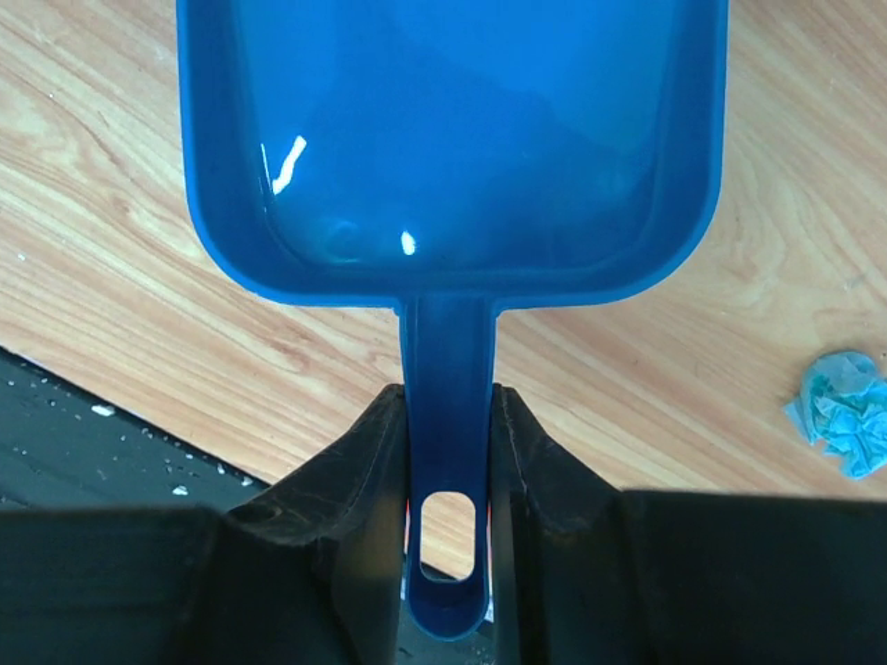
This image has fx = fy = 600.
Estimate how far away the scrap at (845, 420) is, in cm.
18.3
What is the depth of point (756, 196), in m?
0.178
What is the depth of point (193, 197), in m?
0.135
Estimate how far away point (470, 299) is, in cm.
13.4
